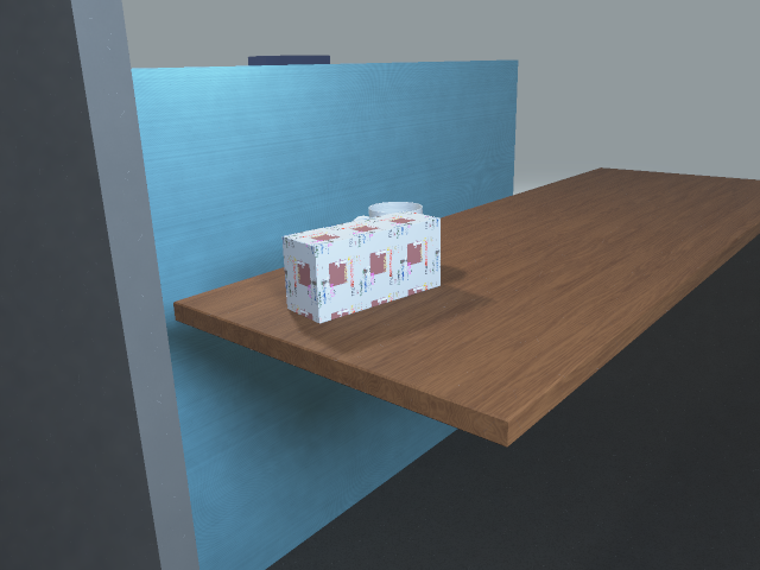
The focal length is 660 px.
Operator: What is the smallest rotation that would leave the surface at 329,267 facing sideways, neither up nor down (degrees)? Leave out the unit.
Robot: 0
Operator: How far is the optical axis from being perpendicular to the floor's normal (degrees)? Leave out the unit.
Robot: 18
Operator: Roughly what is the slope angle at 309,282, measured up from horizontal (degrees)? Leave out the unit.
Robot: 90
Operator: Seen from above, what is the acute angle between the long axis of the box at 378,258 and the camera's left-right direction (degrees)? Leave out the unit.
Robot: 40
